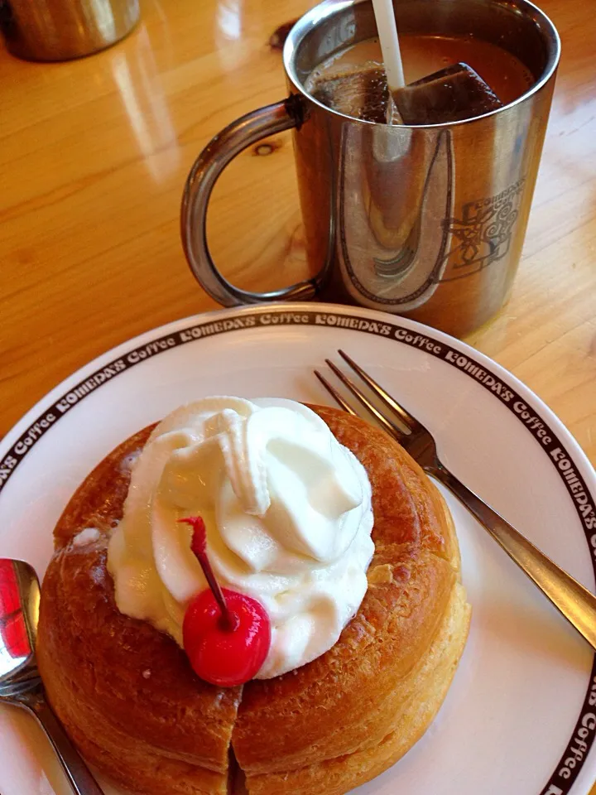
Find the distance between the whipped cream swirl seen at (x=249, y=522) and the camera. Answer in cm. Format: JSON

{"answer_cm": 30.6}

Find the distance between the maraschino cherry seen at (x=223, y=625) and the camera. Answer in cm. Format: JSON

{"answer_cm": 29.2}

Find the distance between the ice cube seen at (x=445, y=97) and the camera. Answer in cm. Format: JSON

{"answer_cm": 37.1}

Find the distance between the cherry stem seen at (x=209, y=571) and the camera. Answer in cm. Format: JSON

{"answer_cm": 27.7}

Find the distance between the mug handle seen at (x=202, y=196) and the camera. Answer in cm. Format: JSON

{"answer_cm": 38.1}

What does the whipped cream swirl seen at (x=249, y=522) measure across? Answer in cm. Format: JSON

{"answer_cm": 7.8}

